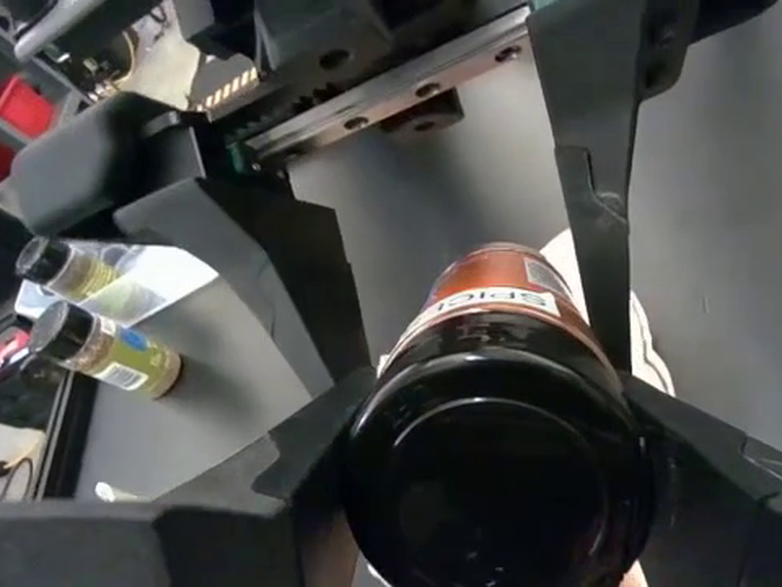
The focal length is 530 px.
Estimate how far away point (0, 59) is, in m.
2.618
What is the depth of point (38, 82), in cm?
266.9
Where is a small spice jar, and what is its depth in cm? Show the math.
Location: (80, 339)
Opposite edges: (96, 377), (116, 323)
Apparent span = sqrt((116 - 96)^2 + (377 - 323)^2) = 58 px
Real span: about 4.4 cm
Depth = focal length * real span / apparent span = 530 * 4.4 / 58 = 40.2 cm
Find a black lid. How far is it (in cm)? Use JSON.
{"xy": [43, 258], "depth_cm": 45.7}
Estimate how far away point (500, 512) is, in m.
0.070
